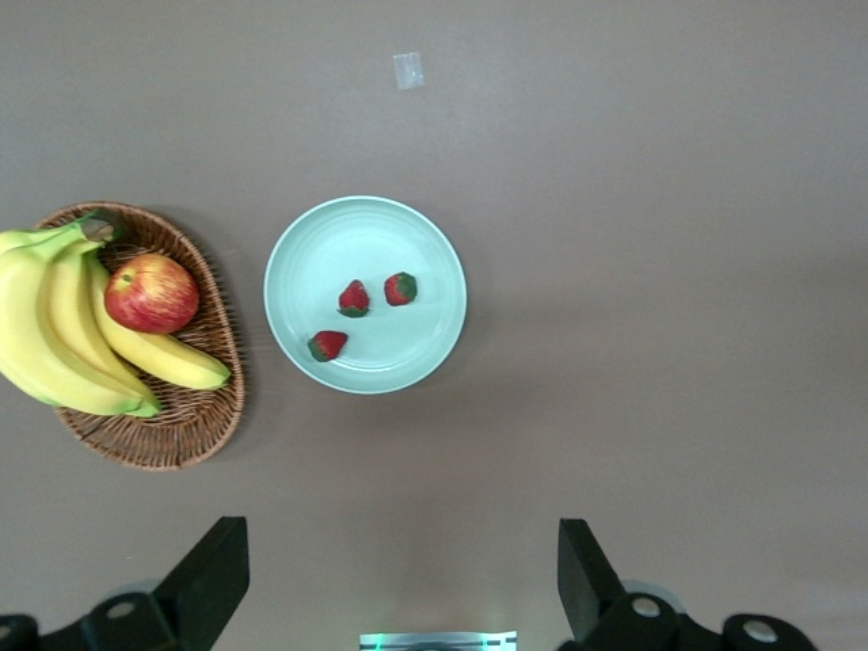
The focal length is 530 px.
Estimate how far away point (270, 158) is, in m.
0.507
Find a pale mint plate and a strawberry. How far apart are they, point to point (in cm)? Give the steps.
Pale mint plate: pixel (350, 238), depth ≈ 52.1 cm
Strawberry: pixel (327, 345), depth ≈ 52.6 cm
Difference in the image plane ≈ 10.9 cm
Depth difference = 52.6 - 52.1 = 0.5 cm
Total distance = √(difference in the image plane² + depth difference²) = √(10.9² + 0.5²) = 10.9 cm
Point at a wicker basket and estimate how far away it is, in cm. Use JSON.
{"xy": [197, 421], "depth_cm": 56.3}
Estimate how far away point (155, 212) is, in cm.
52.1
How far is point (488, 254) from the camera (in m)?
0.529
